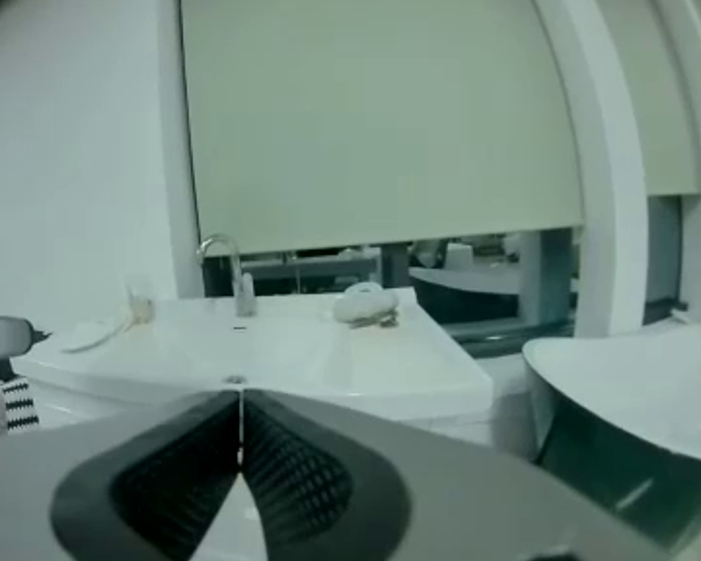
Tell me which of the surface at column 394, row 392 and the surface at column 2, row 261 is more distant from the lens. the surface at column 2, row 261
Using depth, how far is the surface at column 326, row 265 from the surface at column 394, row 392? around 123.4 cm
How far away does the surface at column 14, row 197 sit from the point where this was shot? around 74.1 cm
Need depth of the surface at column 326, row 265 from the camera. around 164.3 cm
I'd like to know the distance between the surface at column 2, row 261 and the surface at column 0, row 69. around 112.7 cm
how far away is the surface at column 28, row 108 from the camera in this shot around 66.1 cm
